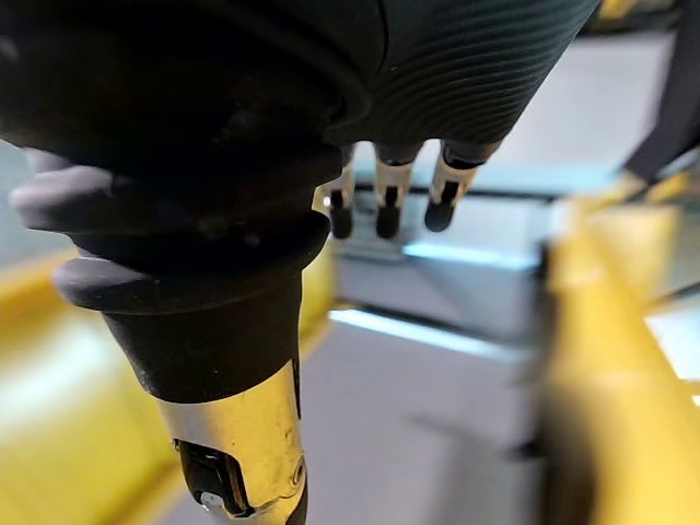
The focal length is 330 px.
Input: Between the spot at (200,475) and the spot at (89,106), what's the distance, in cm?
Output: My estimate is 8.2 cm.
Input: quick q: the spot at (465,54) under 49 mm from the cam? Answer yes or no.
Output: No.
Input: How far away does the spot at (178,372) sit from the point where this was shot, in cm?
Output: Looks like 6.8 cm.
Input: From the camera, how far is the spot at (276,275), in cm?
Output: Close to 6.2 cm.
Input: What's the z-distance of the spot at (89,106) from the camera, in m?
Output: The camera is 0.041 m from the spot at (89,106).
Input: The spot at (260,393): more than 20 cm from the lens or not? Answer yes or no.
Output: No.
